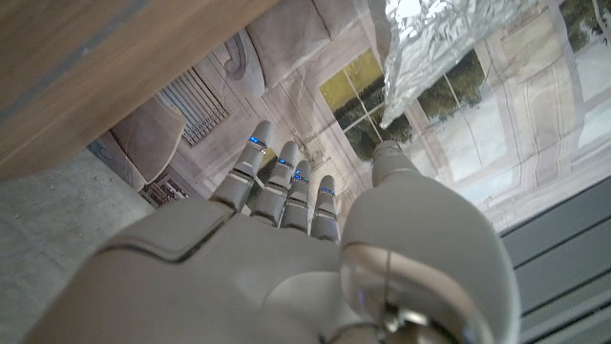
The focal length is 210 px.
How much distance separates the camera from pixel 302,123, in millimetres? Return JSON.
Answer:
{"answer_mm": 563}
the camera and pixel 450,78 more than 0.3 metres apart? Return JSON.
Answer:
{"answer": true}
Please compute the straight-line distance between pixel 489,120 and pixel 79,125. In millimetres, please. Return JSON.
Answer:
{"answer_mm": 888}
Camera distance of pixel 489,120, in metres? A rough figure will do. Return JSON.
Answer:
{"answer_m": 0.52}
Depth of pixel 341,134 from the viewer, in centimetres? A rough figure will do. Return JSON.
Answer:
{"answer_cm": 57}
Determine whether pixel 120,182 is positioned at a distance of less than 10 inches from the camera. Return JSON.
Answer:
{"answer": false}
